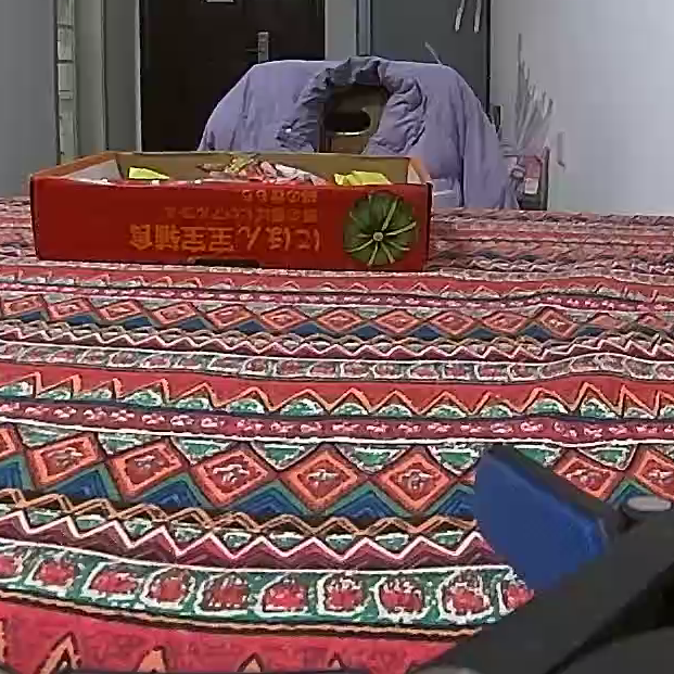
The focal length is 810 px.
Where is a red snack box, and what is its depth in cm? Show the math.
Position in the image: (229, 223)
Opposite edges: (30, 203), (430, 216)
Size in the image = sqrt((430 - 30)^2 + (216 - 203)^2) = 400 px
Physical size: about 32.6 cm
Depth = focal length * physical size / size in the image = 810 * 32.6 / 400 = 66.0 cm
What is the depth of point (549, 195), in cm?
215.6
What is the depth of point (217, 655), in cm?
20.2
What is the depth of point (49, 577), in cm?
23.5
